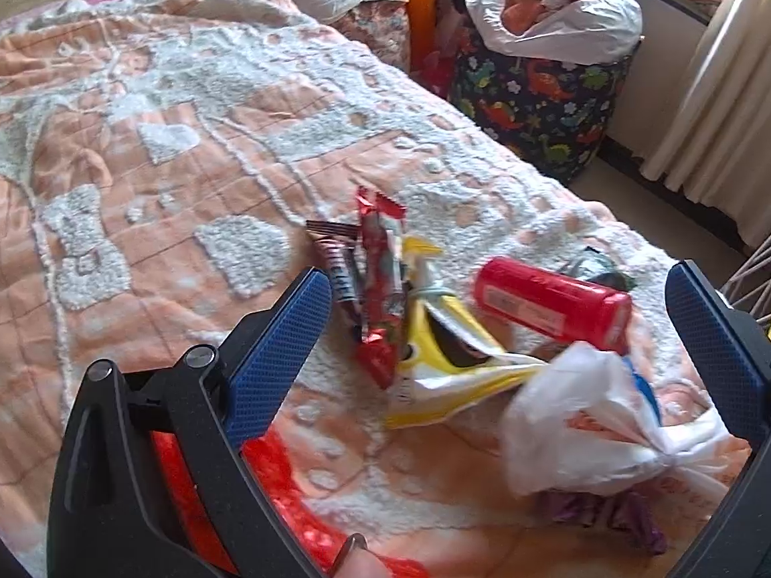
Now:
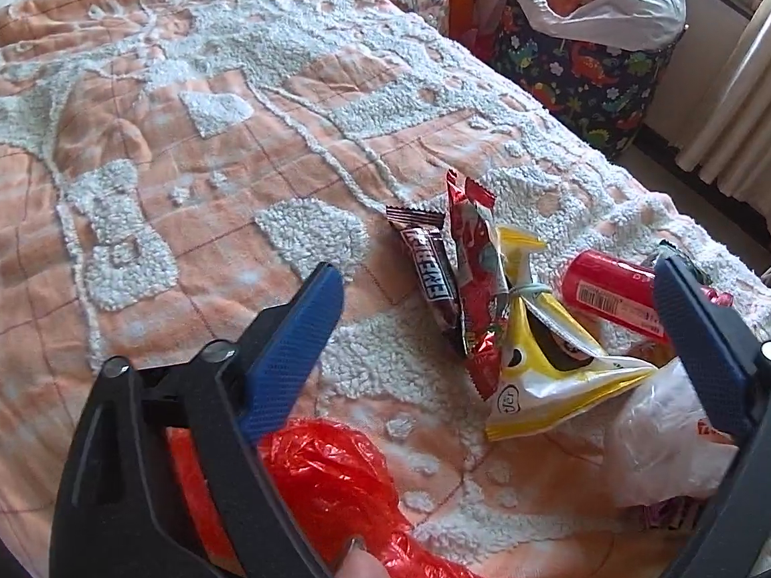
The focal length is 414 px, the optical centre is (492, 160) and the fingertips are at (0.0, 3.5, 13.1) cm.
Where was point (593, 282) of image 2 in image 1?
[500, 286]
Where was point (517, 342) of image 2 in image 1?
[410, 339]
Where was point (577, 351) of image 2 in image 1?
[473, 349]
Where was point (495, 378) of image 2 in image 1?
[391, 370]
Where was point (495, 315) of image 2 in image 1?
[387, 312]
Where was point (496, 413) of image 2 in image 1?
[394, 403]
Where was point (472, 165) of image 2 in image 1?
[390, 182]
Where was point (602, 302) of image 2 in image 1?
[505, 305]
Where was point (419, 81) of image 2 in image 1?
[350, 106]
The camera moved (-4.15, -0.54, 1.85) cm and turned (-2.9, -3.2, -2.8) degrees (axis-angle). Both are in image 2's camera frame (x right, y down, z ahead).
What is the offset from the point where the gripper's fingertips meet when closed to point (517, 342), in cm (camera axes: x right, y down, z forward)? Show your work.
Same point in image 1: (410, 339)
Lens distortion: too large to triangulate
Estimated depth ≈ 16.3 cm
Right of the camera ≈ 1.0 cm
Down from the camera ≈ 7.8 cm
Offset = (right, down, depth) − fingertips = (1.0, 7.8, 16.3) − (0.0, 3.5, 13.1) = (1.0, 4.3, 3.2) cm
Would the fingertips close on that exact spot? no
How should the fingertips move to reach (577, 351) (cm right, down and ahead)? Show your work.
Same point in image 1: (473, 349)
Lens distortion: too large to triangulate
Estimated depth ≈ 17.4 cm
Right of the camera ≈ 3.9 cm
Down from the camera ≈ 8.9 cm
Offset = (right, down, depth) − fingertips = (3.9, 8.9, 17.4) − (0.0, 3.5, 13.1) = (3.9, 5.4, 4.3) cm
Would the fingertips close on that exact spot? no
